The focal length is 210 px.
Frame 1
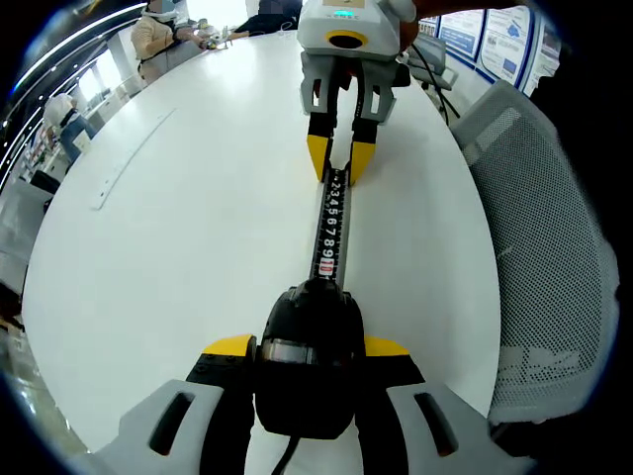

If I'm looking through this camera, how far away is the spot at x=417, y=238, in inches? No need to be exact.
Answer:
Somewhere near 7in.
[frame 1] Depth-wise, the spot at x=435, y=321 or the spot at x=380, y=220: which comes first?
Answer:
The spot at x=435, y=321 is closer to the camera.
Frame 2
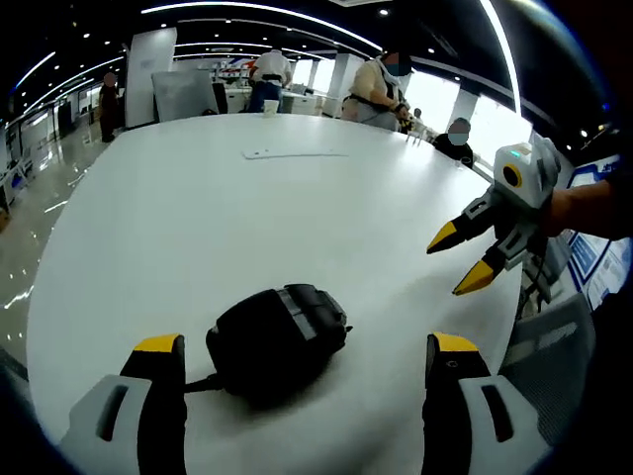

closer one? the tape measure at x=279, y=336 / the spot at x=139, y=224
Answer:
The tape measure at x=279, y=336.
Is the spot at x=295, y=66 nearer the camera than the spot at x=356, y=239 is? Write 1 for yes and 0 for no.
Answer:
0
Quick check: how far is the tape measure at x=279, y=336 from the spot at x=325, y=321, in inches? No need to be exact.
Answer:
approx 1in
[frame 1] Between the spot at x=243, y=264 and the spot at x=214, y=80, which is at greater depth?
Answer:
The spot at x=214, y=80 is further away.
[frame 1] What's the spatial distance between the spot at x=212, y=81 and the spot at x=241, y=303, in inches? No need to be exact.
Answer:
About 24in apart.
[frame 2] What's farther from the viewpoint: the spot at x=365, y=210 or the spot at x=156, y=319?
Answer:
The spot at x=365, y=210, I'd say.
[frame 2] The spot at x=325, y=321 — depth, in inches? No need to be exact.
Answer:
Approximately 4in.
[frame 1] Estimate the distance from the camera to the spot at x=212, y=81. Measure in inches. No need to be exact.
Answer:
That's 16in.
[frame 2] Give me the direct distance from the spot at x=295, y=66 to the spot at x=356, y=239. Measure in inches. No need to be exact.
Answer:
261in
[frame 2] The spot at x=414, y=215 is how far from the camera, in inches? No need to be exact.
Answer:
Its depth is about 16in.
